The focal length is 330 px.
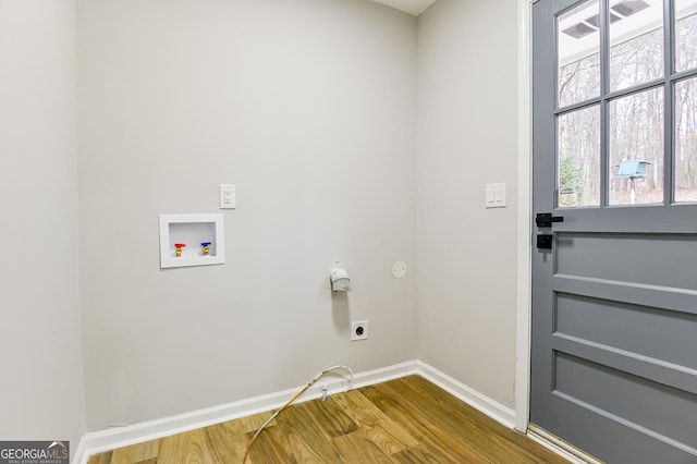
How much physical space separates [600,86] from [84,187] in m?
2.18

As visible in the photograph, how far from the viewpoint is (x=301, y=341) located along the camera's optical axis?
6.23 ft

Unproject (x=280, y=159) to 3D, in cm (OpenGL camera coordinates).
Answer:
(-37, 39, -182)

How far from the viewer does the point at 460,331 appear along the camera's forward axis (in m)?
1.94

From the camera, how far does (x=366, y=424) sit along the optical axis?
1670 millimetres

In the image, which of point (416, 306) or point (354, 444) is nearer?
point (354, 444)

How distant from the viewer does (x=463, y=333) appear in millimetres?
1923

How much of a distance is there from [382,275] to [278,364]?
816 mm

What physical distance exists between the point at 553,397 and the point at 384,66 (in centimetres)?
201

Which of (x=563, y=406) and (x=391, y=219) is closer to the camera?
(x=563, y=406)

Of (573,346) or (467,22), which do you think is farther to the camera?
(467,22)

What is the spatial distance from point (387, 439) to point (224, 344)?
36.0 inches

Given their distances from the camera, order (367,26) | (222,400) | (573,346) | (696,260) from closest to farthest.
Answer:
(696,260) < (573,346) < (222,400) < (367,26)

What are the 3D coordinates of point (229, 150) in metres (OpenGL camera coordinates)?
(-0.61, 0.41, -1.70)

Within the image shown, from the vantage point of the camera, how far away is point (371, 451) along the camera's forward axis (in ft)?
4.82

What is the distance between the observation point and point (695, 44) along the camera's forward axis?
3.60 ft

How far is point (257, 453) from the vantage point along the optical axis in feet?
4.79

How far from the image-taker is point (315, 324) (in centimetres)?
194

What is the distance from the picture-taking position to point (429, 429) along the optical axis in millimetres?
1620

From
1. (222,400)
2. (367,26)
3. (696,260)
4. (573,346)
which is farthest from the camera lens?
(367,26)

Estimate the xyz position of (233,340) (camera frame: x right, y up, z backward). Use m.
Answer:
(-0.59, -0.56, -1.73)

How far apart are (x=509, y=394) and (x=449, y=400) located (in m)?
0.35

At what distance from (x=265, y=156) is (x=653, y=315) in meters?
1.78
